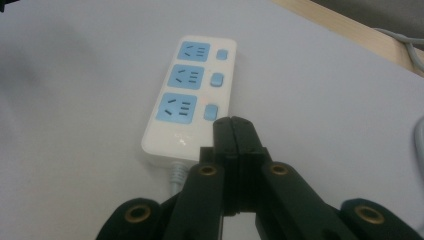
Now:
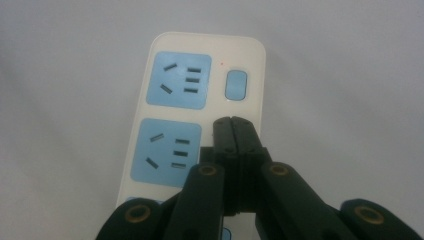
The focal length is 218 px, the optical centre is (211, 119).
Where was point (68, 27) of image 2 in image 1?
[129, 38]
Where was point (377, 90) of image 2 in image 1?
[296, 71]
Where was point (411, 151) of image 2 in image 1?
[314, 96]
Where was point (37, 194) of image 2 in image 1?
[101, 110]
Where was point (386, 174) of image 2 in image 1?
[302, 106]
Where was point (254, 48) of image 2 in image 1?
[231, 42]
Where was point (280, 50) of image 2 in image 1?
[245, 53]
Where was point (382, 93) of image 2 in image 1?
[298, 73]
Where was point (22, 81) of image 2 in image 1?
[99, 60]
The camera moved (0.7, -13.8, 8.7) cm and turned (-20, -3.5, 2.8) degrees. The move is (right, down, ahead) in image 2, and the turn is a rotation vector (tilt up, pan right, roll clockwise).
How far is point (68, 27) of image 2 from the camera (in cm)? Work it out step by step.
Match in image 1: (129, 38)
Lens distortion: small
Corrected for the turn = (129, 38) rotated by (20, 3.5, -2.8) degrees = (121, -58)
Shift in y = -58 − 27 = -85 px
Pixels from centre = -58 − 119 = -177 px
Depth = (focal length × move down − pixels from centre × move ahead) ÷ shift = (218 × (-13.8) − (-177) × 8.7) ÷ (-85) = (-3008.4 − (-1539.9)) ÷ (-85) = -1468.5 ÷ (-85) = 17.3 cm
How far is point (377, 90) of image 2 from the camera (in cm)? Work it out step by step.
Match in image 1: (296, 71)
Lens distortion: small
Corrected for the turn = (296, 71) rotated by (20, 3.5, -2.8) degrees = (322, -28)
Shift in y = -28 − 90 = -118 px
Pixels from centre = -28 − 119 = -147 px
Depth = (focal length × move down − pixels from centre × move ahead) ÷ shift = (218 × (-13.8) − (-147) × 8.7) ÷ (-118) = (-3008.4 − (-1278.9)) ÷ (-118) = -1729.5 ÷ (-118) = 14.7 cm
